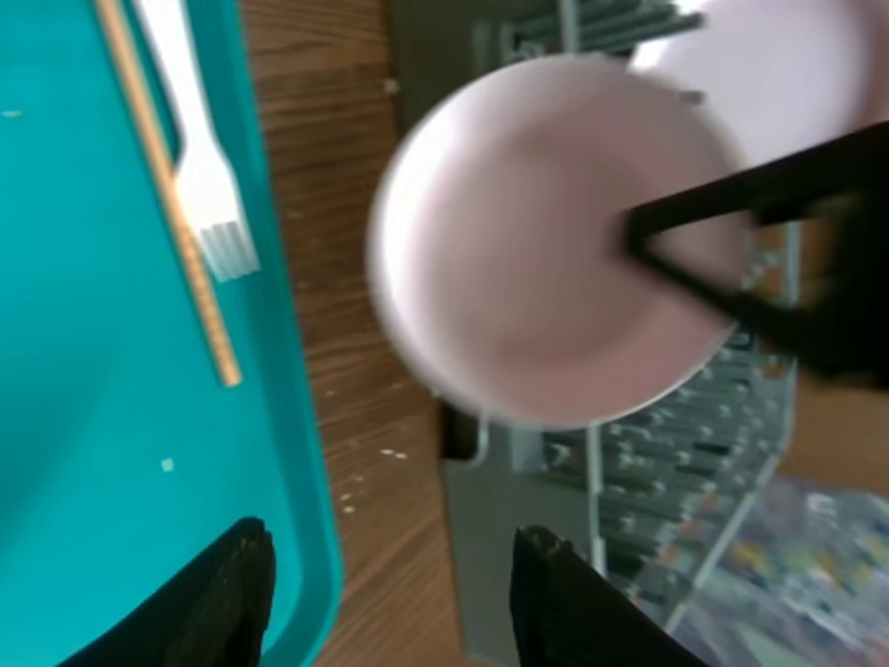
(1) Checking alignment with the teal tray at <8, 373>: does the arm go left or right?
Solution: Left
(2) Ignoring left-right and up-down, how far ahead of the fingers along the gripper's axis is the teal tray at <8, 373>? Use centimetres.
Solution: Roughly 10.9 centimetres
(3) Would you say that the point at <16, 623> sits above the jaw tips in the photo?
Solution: No
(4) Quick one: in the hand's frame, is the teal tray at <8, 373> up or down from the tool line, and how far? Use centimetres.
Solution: Down 3.1 centimetres
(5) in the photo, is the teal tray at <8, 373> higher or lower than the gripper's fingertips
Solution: Higher
